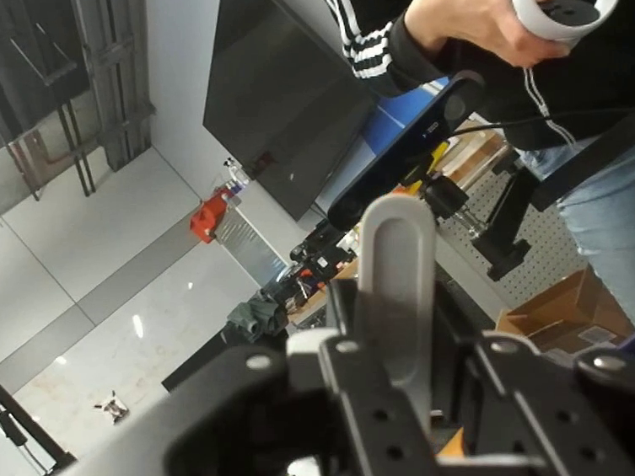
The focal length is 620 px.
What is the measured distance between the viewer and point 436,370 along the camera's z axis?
154 millimetres

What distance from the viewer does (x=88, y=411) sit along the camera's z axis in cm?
496.0

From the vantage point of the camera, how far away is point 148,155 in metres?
5.739

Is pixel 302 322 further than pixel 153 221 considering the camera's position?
No

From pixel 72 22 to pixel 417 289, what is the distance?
14.946 feet

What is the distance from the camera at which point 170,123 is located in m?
5.233

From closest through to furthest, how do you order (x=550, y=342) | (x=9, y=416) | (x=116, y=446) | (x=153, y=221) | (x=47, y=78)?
(x=116, y=446) → (x=9, y=416) → (x=550, y=342) → (x=47, y=78) → (x=153, y=221)

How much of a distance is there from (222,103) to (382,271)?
4072mm

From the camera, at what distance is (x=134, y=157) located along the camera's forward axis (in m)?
5.744

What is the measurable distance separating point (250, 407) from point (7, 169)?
17.895 ft

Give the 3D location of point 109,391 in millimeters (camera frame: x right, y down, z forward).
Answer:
(-1735, 1279, 5022)

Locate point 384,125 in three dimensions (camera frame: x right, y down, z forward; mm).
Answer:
(327, -555, 3084)

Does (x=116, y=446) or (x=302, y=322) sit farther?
(x=302, y=322)

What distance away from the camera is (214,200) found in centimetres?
462.5

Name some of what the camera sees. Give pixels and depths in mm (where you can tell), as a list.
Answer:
- handle [398,279]: 156 mm
- ringed controller [569,11]

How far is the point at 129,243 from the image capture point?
5.446 meters

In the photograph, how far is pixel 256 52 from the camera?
3.347 metres

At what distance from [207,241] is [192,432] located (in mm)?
4872
